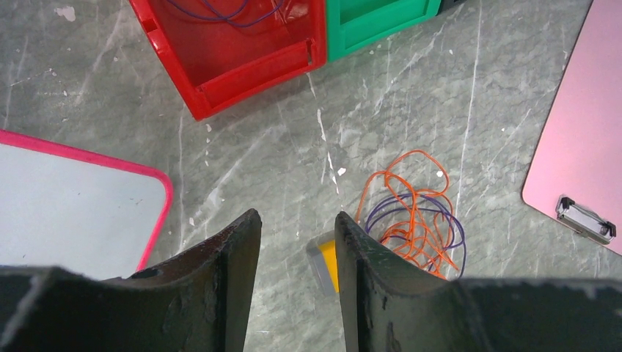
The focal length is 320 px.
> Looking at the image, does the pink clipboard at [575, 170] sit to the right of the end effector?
Yes.
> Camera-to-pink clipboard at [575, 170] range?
15.3 in.
